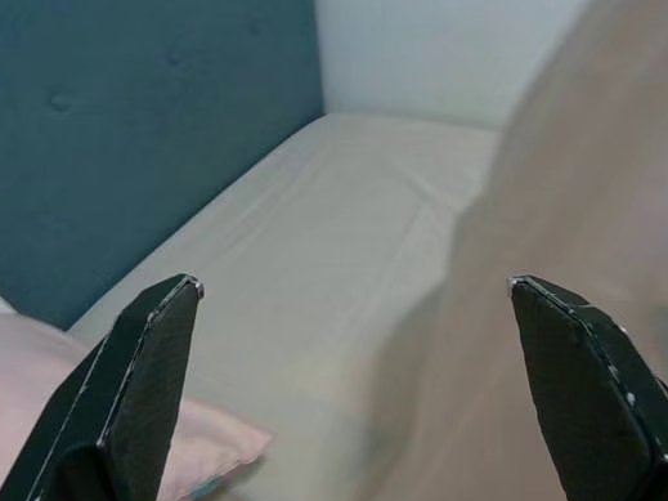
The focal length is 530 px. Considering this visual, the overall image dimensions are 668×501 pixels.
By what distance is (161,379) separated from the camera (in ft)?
0.29

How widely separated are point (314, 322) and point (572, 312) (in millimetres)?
622

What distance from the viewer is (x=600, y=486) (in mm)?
79

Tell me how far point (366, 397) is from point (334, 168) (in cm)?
51.2

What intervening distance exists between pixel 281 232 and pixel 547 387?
2.540 ft

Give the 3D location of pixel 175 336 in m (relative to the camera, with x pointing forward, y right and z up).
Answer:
(0.096, -0.029, -0.016)

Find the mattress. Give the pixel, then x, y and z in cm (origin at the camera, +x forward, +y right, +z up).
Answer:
(319, 228), at (85.5, -2.3, 3.6)

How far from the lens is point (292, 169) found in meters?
1.00

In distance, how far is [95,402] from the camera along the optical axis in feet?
0.23

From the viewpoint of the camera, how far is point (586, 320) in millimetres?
89

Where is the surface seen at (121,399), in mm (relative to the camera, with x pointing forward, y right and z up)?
(72, -29, -20)

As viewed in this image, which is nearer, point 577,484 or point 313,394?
point 577,484

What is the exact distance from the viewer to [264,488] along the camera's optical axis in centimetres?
51.5

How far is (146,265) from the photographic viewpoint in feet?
2.76

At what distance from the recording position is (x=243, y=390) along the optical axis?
24.45 inches

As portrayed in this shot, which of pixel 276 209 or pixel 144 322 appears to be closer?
pixel 144 322

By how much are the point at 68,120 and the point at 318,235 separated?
1.301 ft

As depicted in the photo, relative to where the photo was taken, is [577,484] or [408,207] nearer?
[577,484]
